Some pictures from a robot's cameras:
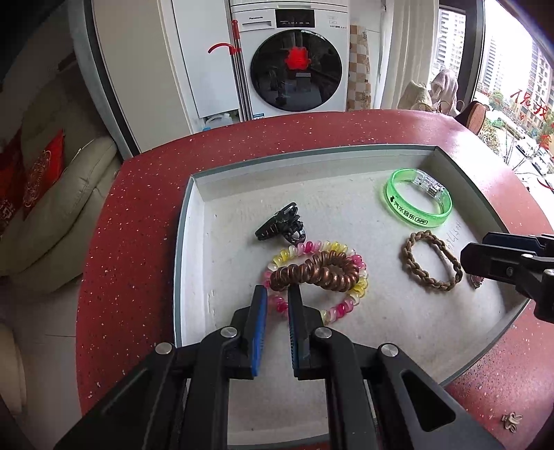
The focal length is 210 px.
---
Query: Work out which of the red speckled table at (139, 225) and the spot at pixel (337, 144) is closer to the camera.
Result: The red speckled table at (139, 225).
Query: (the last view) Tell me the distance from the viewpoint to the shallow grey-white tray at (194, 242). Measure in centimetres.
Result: 16.3cm.
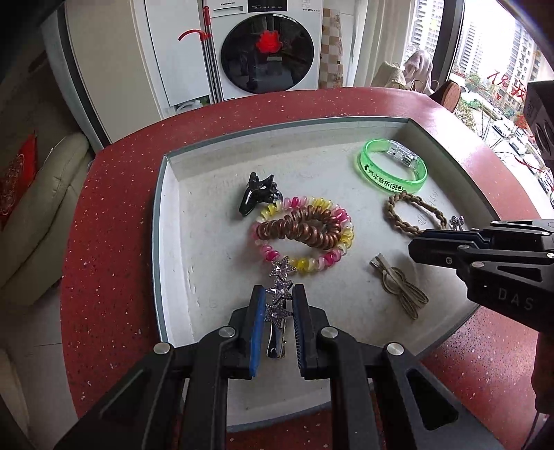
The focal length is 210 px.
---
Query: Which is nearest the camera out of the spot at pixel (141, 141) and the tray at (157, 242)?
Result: The tray at (157, 242).
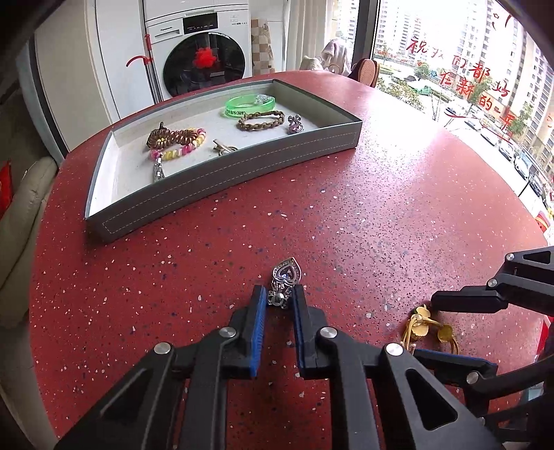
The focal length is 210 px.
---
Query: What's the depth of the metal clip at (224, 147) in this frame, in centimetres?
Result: 20.8cm.
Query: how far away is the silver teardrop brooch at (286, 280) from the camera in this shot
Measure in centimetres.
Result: 13.1cm.
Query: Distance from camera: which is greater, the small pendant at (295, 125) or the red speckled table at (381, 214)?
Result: The small pendant.
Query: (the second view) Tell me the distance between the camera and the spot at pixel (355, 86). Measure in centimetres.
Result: 97.8cm.
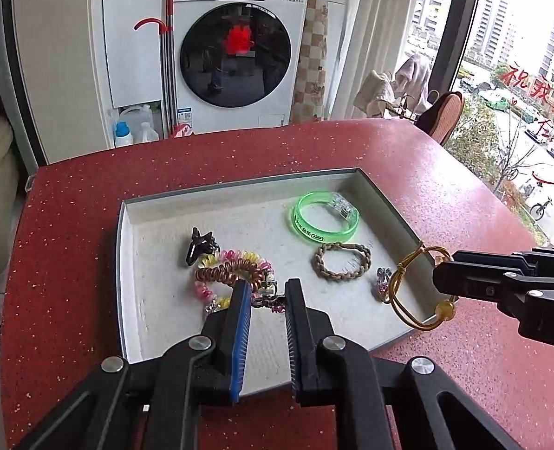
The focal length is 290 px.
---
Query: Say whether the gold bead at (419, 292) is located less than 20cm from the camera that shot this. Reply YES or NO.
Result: NO.
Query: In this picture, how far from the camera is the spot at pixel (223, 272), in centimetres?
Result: 24.9cm.
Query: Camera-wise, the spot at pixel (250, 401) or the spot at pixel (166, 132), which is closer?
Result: The spot at pixel (250, 401).
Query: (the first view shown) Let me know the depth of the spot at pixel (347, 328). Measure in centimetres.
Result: 12.7cm.
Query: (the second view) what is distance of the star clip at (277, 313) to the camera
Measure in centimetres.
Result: 12.5cm.
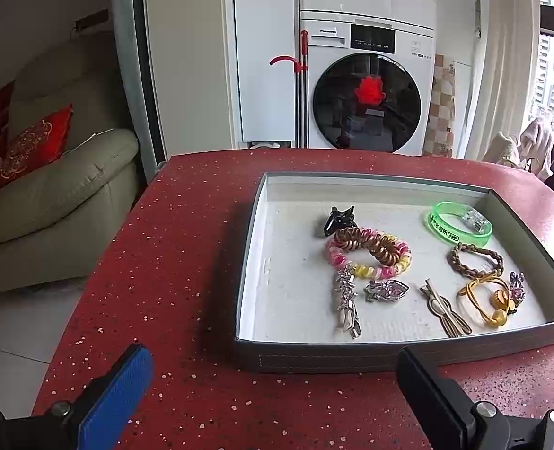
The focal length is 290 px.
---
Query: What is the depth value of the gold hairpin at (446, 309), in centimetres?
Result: 19.0cm.
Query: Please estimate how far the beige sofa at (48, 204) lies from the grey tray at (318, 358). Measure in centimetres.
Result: 89.3cm.
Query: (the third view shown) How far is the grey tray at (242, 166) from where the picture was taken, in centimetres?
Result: 17.3cm.
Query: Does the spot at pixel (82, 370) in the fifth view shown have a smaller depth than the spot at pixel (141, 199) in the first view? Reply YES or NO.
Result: YES.
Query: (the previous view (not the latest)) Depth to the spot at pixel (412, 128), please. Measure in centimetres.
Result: 56.8cm.
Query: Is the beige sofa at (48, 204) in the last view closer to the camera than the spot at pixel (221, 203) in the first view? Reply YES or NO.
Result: NO.
